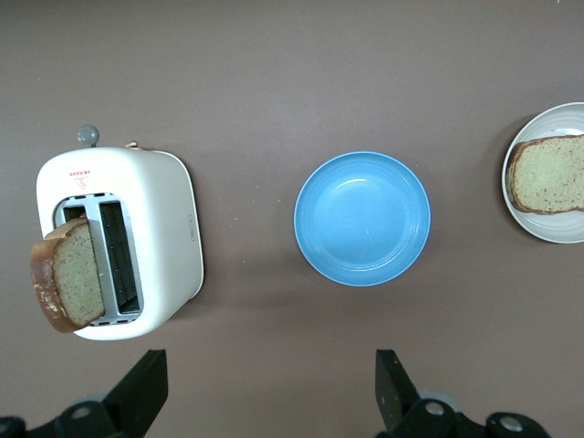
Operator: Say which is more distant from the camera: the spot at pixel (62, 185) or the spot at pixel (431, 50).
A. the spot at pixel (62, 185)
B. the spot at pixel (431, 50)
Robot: B.
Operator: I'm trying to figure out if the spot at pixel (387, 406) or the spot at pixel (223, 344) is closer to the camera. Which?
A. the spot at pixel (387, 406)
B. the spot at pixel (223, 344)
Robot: A.
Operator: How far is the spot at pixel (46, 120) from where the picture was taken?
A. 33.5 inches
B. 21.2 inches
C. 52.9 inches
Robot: B.
